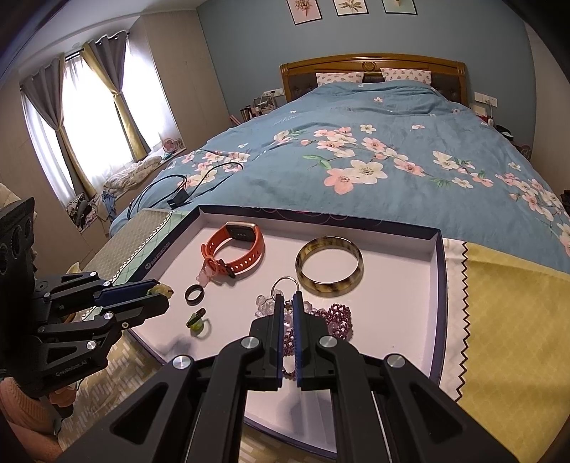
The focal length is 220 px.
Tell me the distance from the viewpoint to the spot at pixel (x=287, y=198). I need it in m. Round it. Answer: about 0.43 m
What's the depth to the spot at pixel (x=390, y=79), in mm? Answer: about 1241 mm
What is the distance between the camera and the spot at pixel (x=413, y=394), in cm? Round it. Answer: about 5 cm
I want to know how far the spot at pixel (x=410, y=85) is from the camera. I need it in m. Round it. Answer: about 1.11 m
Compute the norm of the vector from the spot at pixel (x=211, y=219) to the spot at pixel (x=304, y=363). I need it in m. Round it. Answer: about 0.26 m
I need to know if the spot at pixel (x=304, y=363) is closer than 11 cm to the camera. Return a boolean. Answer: true
